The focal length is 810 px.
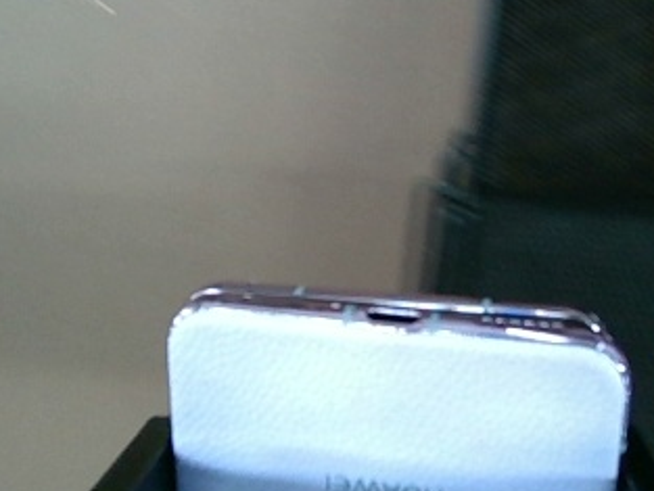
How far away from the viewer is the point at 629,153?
369 mm

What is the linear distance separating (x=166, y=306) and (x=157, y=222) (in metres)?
0.044

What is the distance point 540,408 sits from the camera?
13.1 centimetres

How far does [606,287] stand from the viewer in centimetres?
25.9

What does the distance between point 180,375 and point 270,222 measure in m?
0.271

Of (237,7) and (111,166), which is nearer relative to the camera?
(237,7)

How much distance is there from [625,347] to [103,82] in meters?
0.279

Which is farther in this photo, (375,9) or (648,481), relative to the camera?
(375,9)

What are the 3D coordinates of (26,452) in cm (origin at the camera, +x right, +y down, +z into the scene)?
(-15.7, 10.8, 47.3)

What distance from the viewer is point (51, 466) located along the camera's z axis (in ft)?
1.552

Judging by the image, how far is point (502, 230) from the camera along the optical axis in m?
0.255

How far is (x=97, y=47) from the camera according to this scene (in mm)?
407

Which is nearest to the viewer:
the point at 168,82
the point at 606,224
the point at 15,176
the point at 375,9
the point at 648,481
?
the point at 648,481

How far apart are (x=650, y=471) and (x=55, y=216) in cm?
36.3

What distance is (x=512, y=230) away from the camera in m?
0.255

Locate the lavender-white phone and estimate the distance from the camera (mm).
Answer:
[393, 477], 142 mm

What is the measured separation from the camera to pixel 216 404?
145mm

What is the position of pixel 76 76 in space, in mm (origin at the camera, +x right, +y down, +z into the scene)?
(-122, -84, 413)
